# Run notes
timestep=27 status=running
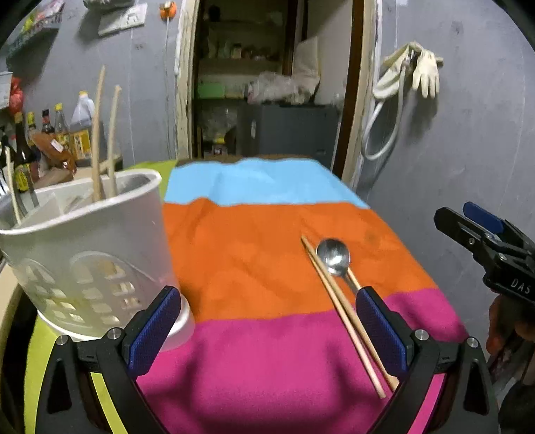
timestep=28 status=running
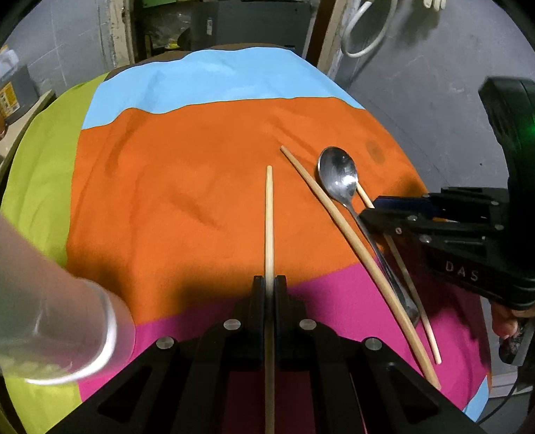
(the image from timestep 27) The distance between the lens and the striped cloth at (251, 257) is 9.4 inches.
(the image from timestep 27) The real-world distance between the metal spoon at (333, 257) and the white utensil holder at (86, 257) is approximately 9.1 inches.
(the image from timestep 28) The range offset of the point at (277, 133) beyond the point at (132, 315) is 3.5 inches.
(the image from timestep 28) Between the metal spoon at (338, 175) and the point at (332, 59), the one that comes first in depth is the metal spoon at (338, 175).
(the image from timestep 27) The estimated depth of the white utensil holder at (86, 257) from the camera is 3.2 inches.
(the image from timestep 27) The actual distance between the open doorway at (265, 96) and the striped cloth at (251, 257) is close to 44.5 inches.
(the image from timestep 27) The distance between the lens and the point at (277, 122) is 41.5 inches.
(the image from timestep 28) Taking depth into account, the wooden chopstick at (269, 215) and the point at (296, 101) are 6.1 inches apart.
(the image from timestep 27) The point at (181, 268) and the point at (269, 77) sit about 49.5 inches from each other.
